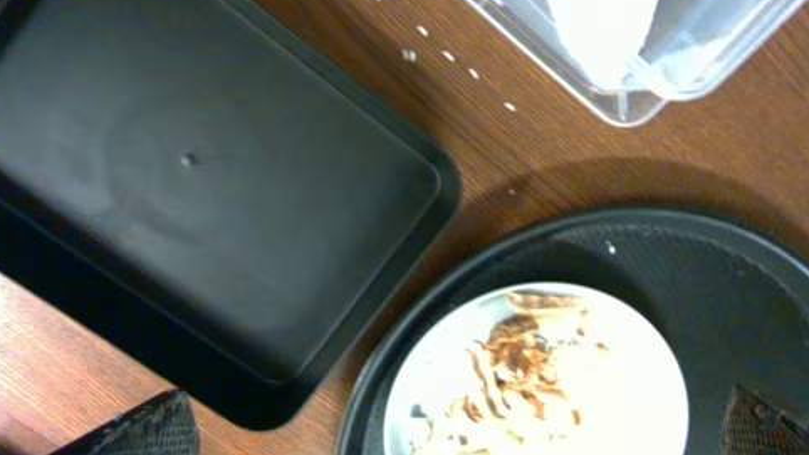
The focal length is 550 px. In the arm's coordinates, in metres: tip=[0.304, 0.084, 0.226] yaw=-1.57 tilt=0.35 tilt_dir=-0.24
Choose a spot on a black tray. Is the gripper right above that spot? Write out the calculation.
Black tray: pixel (173, 173)
Spot straight below the gripper: (429, 238)
Error right in the picture ≈ -0.147 m
Error up in the picture ≈ 0.035 m
Picture right, in the arm's axes = (cos(yaw), sin(yaw)) = (cos(-1.57), sin(-1.57)) = (0.001, -1.000)
Picture up, in the arm's axes = (-sin(yaw), cos(yaw)) = (1.000, 0.001)
Move = error right × picture right + error up × picture up = -0.147 × (0.001, -1.000) + 0.035 × (1.000, 0.001) = (0.035, 0.147) m
Target = tip + move = (0.304, 0.084) + (0.035, 0.147) = (0.339, 0.231) m
Length of the move = √(0.035² + 0.147²) = 0.151 m
Lined up (within 0.02 m)? 0.151 ≥ 0.02, so no
